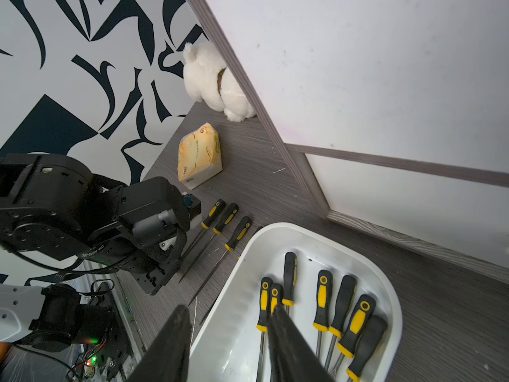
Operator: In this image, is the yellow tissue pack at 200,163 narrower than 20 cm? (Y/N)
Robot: Y
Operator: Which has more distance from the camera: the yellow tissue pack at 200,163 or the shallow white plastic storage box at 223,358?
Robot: yellow tissue pack
